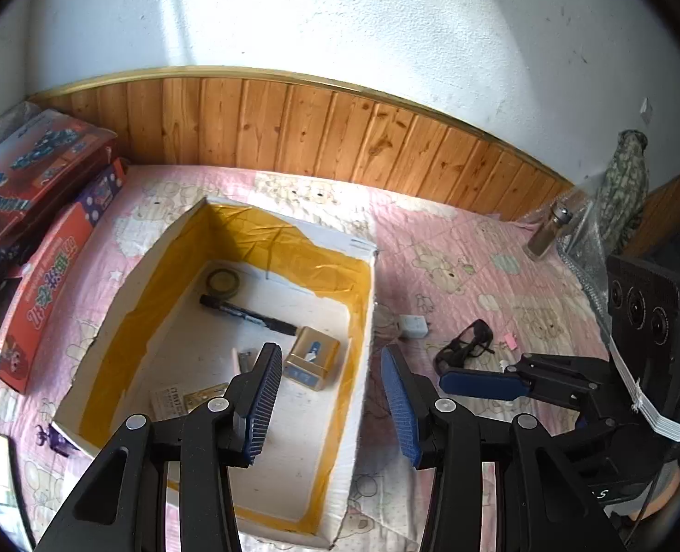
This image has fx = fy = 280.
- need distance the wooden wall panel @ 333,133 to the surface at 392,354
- approx. 569 mm
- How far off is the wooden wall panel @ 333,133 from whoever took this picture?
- approx. 563 mm
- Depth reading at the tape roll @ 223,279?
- approx. 375 mm
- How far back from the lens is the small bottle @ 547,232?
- approx. 640 mm
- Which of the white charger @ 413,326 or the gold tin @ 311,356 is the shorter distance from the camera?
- the gold tin
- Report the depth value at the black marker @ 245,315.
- approx. 349 mm
